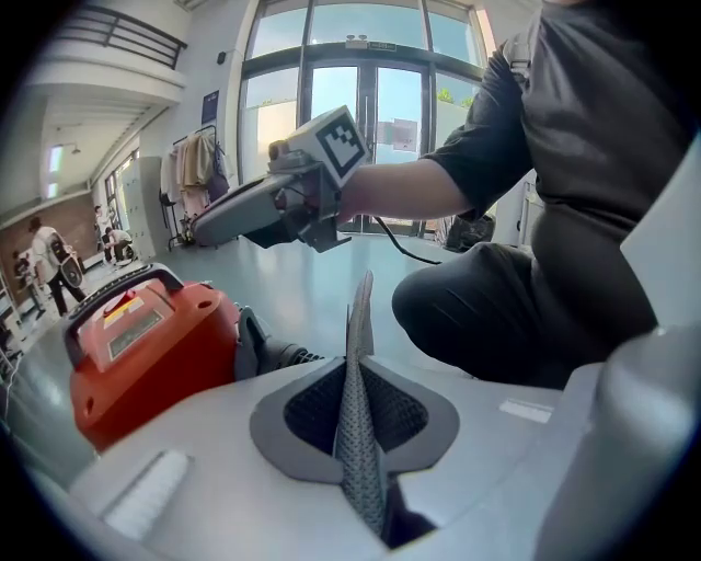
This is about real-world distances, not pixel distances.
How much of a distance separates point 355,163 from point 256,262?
1364 millimetres

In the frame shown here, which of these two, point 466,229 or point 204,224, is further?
point 466,229

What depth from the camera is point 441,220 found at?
1820 millimetres

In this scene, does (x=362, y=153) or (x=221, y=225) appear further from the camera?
(x=362, y=153)

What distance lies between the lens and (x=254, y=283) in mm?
988

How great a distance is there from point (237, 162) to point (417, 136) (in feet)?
7.709

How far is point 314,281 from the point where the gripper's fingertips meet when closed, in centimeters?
96.3

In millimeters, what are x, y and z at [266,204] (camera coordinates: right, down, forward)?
(-75, -65, 133)

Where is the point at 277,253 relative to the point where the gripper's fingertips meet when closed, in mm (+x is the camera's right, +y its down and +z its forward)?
(-685, -266, 1355)

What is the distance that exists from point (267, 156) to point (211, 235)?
2429 millimetres

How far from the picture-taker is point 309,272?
115.1 centimetres

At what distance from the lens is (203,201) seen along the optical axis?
4.829ft

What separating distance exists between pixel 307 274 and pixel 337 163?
3.346ft

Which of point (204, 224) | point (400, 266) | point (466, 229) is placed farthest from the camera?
point (466, 229)

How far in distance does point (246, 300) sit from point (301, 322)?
374 mm

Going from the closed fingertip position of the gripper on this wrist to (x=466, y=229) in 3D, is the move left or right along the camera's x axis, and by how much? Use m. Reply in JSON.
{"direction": "right", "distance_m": 1.291}

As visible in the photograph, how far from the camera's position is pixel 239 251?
1.500m

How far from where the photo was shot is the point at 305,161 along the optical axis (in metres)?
0.140

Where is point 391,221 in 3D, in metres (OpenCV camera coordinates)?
(0.553, -0.721, 2.084)

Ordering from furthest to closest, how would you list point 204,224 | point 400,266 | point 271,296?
1. point 400,266
2. point 271,296
3. point 204,224

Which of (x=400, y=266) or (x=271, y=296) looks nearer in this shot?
(x=271, y=296)

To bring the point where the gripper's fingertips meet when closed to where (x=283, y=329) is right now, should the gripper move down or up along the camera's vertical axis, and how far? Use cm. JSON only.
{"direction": "down", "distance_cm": 17.7}

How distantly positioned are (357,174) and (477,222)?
1.996m

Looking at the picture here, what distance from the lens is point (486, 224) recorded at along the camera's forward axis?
150.4 cm

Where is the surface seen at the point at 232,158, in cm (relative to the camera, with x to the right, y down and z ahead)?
(-151.3, -152.8, 158.7)

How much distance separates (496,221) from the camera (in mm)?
1624

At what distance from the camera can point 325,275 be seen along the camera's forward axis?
3.660 feet
